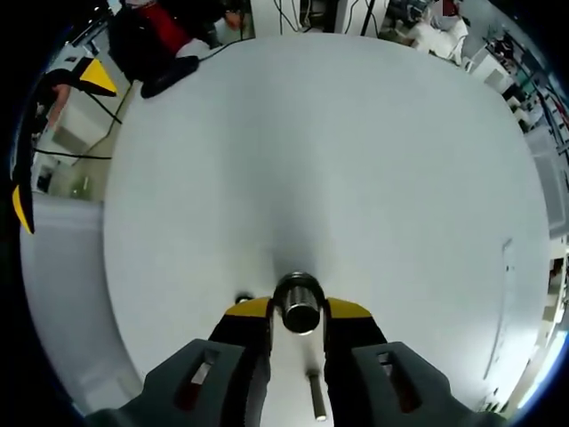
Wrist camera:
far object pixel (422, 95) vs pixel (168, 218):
pixel (422, 95)
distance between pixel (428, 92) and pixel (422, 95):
25 millimetres
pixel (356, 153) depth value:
162 millimetres
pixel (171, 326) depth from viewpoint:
135 millimetres
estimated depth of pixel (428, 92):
183 millimetres
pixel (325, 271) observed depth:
144 millimetres
